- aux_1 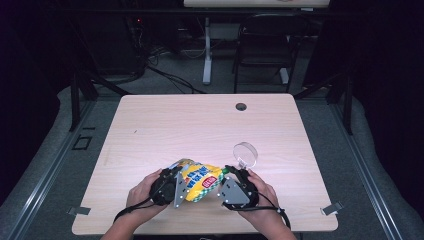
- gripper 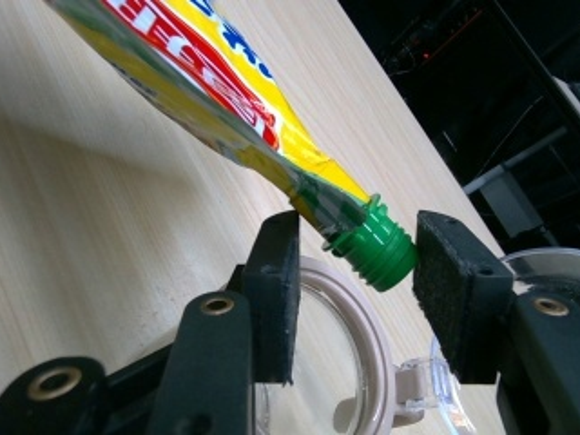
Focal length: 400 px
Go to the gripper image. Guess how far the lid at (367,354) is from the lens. 15.8 centimeters
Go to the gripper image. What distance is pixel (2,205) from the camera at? 19.6 centimeters
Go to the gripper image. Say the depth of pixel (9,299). 17.9 centimeters
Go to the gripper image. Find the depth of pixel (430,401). 14.7 centimeters
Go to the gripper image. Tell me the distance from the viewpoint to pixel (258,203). 29.3 centimeters
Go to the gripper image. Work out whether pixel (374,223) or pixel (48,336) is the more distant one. pixel (48,336)
